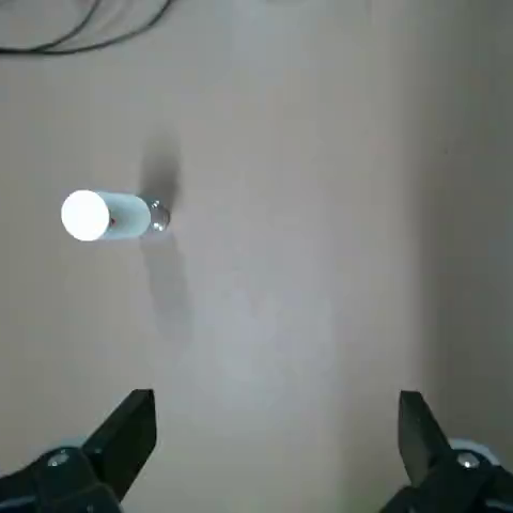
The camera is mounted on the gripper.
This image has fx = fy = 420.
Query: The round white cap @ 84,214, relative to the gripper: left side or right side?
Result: left
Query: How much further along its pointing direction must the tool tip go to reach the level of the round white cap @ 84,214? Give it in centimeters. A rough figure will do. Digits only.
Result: 33
